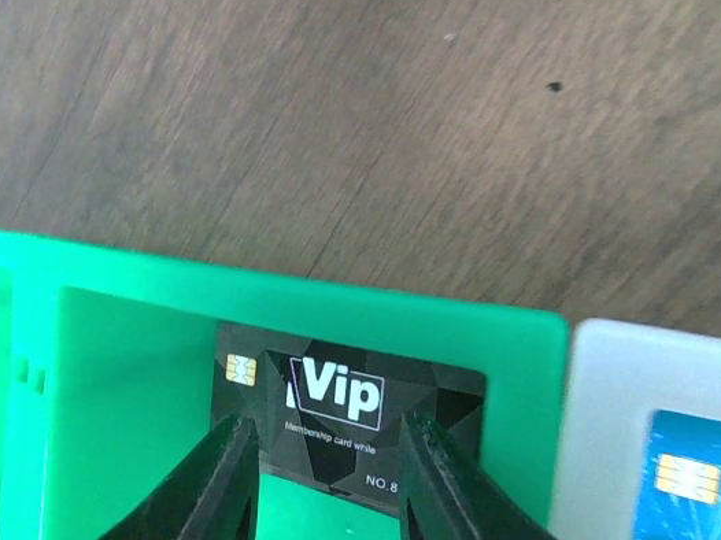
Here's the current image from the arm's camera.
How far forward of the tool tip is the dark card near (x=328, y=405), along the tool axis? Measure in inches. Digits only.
1.9
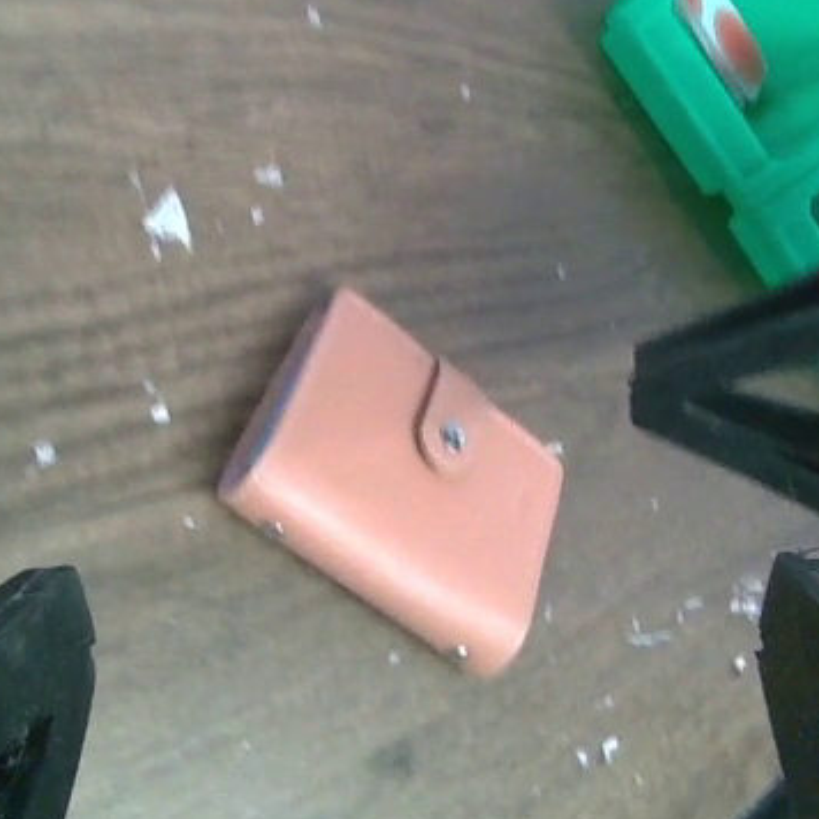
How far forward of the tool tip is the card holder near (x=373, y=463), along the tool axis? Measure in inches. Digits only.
5.7
